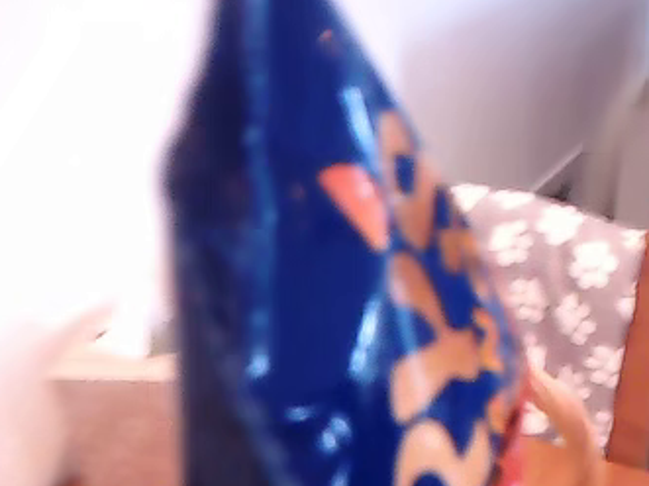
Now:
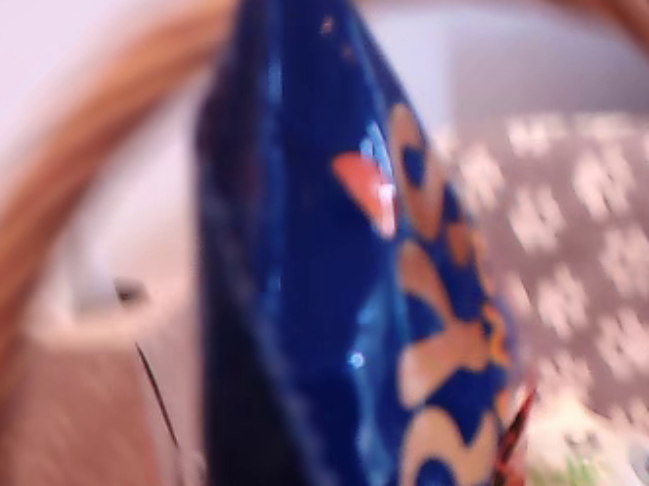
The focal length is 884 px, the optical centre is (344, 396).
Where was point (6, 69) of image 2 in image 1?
[79, 148]
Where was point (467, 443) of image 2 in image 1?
moved
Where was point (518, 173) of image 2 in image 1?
hidden
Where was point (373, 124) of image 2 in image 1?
moved
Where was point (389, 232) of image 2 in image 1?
moved
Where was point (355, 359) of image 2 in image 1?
moved
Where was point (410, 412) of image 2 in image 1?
moved
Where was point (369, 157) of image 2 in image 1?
moved
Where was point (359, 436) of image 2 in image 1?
moved
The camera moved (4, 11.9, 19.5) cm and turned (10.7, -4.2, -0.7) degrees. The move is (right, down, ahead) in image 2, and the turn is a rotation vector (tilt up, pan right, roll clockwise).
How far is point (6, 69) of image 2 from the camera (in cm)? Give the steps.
Match in image 1: (79, 148)
Lens distortion: small
With the camera's turn undone = (79, 148) rotated by (-10.7, 4.2, 0.7) degrees = (158, 319)
Disparity in y = 319 - 69 = 250 px
Pixels from centre = 319 - 396 = -77 px
Depth = (focal length * move down - pixels from centre * move ahead) / disparity = (884 * 11.9 - (-77) * 19.5) / 250 = (10519.6 - (-1501.5)) / 250 = 12021.1 / 250 = 48.1 cm
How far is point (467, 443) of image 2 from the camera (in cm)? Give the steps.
Match in image 1: it moved, so can't triangulate
Estimated depth ≈ 8.8 cm
